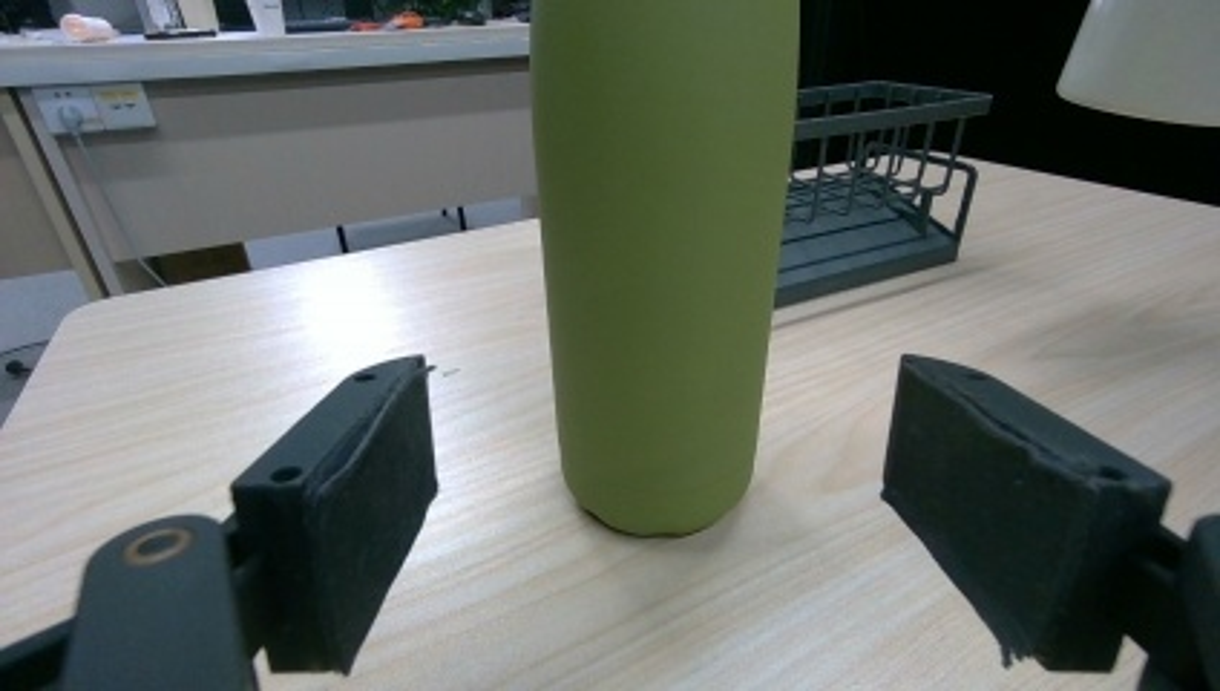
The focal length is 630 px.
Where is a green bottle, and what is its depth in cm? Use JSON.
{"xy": [663, 260], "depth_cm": 16.4}
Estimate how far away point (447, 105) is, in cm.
148.9
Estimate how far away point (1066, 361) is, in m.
0.316
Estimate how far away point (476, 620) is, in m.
0.190
